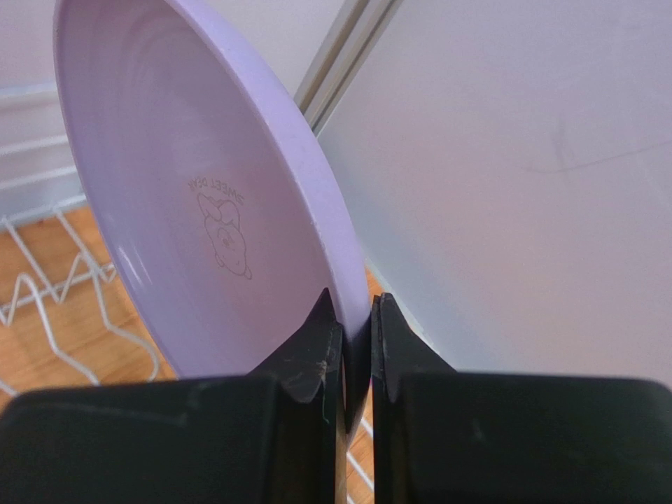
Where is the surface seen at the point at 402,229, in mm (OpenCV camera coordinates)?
(68, -23, 454)

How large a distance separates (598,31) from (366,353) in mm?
294

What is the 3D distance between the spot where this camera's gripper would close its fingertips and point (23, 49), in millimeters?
235

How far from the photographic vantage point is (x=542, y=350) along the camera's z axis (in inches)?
15.55

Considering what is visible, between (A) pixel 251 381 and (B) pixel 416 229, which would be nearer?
(A) pixel 251 381

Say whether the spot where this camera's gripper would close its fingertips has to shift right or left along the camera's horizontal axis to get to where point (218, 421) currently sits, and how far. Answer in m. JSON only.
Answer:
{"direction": "left", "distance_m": 0.016}

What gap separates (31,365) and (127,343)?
54 mm

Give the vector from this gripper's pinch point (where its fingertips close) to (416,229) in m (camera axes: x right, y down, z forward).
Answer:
(0.072, -0.038, 0.294)

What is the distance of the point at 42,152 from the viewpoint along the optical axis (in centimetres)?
30.1

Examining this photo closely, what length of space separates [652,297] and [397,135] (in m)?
0.25

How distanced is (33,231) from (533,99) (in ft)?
1.22

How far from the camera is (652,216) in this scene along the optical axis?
0.30 meters

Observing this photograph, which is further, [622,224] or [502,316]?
[502,316]

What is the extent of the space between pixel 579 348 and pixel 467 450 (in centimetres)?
40.0

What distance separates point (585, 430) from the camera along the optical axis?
0.102ft

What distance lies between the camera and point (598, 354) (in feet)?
1.19

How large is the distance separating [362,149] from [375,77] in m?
0.07

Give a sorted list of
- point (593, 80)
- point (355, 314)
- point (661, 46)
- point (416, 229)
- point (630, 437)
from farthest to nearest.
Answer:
1. point (416, 229)
2. point (593, 80)
3. point (661, 46)
4. point (355, 314)
5. point (630, 437)

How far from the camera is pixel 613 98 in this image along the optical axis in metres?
0.29

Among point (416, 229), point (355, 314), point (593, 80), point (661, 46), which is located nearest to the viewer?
point (355, 314)

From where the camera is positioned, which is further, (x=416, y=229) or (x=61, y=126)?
(x=416, y=229)

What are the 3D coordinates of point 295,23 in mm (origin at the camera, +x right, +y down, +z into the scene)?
(-33, -185, 365)

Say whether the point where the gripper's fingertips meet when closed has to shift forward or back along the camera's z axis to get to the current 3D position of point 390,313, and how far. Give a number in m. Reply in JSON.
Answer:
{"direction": "back", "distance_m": 0.030}

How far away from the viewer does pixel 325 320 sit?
0.371ft

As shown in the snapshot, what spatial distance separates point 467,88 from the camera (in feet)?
1.17

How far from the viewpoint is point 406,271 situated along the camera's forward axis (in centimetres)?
46.9

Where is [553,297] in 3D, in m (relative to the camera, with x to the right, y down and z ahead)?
(0.184, 0.038, 0.371)
